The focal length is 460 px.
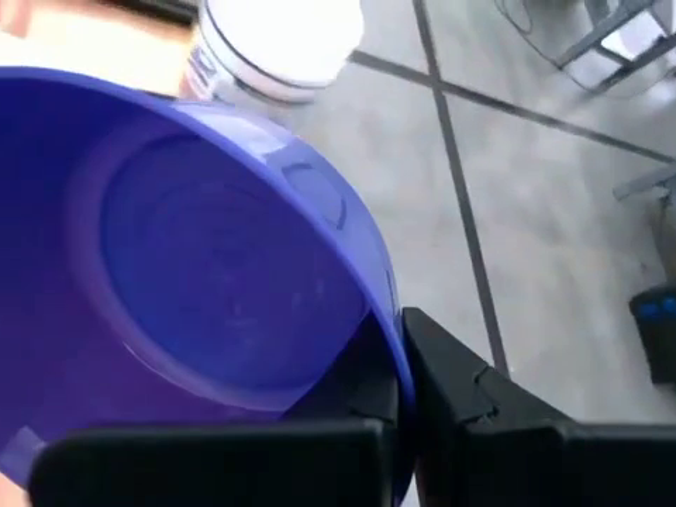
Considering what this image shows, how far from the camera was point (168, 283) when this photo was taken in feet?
0.467

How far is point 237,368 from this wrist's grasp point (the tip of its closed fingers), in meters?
0.065

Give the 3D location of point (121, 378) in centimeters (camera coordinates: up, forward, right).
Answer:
(-3.9, 14.4, -6.7)

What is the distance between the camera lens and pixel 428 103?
2.155m

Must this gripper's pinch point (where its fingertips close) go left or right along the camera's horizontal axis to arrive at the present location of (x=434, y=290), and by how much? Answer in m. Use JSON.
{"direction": "right", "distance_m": 0.363}

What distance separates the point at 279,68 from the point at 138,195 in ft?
0.712

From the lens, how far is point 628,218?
2.768 metres

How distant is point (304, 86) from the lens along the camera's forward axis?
0.334 m

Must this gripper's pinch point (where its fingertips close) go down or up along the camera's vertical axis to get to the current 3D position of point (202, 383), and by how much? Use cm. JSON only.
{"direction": "down", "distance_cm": 2.4}

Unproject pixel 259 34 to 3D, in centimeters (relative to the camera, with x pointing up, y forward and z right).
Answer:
(14.5, 30.5, -5.1)

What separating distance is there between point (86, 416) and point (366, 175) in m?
1.712

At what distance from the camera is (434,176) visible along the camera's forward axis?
6.552 ft

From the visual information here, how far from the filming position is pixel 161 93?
18.76 inches

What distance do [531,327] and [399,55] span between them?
1399 millimetres

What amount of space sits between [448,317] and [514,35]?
2050 millimetres

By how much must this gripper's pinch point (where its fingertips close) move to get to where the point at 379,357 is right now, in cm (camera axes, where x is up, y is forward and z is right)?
(0.1, -3.1, -0.8)

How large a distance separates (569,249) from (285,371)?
251.8 centimetres

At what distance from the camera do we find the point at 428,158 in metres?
2.021

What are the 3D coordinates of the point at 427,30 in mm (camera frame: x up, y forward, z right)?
(1160, 2353, 468)

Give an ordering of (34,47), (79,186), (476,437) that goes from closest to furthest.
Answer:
1. (476,437)
2. (79,186)
3. (34,47)

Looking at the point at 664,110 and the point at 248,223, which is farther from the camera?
the point at 664,110

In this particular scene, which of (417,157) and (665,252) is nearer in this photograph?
(417,157)

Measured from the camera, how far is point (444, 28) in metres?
2.438

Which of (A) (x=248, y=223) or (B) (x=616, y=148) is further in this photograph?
(B) (x=616, y=148)

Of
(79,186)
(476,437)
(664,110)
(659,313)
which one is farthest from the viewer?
(664,110)

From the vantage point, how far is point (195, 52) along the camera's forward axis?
350 millimetres

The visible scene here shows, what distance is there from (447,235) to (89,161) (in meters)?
1.865
